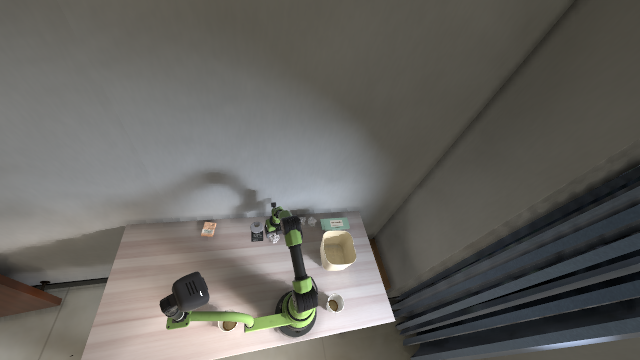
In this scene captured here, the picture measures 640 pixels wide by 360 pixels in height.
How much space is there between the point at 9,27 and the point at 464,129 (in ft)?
4.67

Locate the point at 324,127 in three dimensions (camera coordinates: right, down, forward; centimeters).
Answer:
(1.7, -19.8, 88.8)

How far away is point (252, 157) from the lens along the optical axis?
940mm

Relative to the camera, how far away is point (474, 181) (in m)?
1.01

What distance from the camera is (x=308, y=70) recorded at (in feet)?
2.31

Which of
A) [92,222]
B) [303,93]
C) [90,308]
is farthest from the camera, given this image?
[90,308]

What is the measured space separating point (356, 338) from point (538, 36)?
74.50 inches

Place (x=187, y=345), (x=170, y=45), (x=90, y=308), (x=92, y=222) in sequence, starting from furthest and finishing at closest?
(x=90, y=308), (x=92, y=222), (x=187, y=345), (x=170, y=45)

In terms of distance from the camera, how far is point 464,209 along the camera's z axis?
3.481 feet

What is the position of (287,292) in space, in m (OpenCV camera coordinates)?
(-0.143, 0.496, 1.039)

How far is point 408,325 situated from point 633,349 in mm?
1044

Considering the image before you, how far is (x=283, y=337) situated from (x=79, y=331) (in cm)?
138.0

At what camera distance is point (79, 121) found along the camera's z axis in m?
0.69

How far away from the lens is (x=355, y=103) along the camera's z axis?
0.83 meters

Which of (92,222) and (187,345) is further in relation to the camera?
(92,222)

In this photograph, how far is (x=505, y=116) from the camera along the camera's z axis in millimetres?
883

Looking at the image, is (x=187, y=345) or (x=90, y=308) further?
(x=90, y=308)

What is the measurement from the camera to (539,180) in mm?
782

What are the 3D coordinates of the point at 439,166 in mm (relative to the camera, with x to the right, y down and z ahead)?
(608, -69, 1198)

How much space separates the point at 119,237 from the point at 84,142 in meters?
0.67

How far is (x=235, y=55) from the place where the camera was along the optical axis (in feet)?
2.08

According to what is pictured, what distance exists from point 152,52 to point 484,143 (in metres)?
1.17
